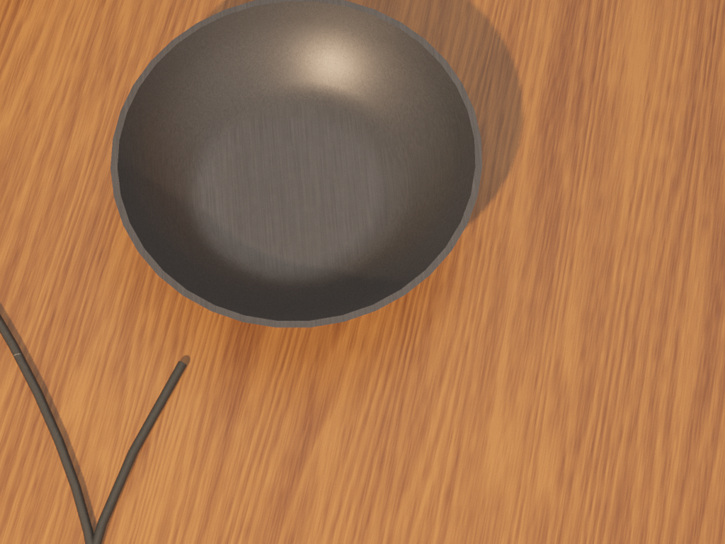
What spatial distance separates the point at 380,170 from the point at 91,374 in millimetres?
160

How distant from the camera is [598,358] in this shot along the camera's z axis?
607 millimetres

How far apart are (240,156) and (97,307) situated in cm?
9.5

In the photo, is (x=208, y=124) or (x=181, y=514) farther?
(x=208, y=124)

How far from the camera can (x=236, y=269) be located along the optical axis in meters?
0.614

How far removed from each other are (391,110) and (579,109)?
3.54 inches

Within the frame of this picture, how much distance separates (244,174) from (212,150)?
19 mm

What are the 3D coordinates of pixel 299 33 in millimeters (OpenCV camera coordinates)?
(-29, -110, 641)

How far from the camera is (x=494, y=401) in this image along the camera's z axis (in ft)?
1.966

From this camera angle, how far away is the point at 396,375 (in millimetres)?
604

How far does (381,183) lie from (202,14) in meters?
0.128

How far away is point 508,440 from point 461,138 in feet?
0.440

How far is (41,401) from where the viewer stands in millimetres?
596

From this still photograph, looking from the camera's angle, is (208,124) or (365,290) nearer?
(365,290)

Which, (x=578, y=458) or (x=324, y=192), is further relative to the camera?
(x=324, y=192)

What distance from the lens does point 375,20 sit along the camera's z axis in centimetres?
62.9

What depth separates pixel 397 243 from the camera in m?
0.616

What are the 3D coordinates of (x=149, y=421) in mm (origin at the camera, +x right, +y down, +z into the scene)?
(-91, 64, 592)

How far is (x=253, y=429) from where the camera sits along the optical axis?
0.595 meters

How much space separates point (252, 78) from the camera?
646 millimetres

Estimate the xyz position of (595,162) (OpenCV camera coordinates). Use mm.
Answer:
(108, -51, 643)
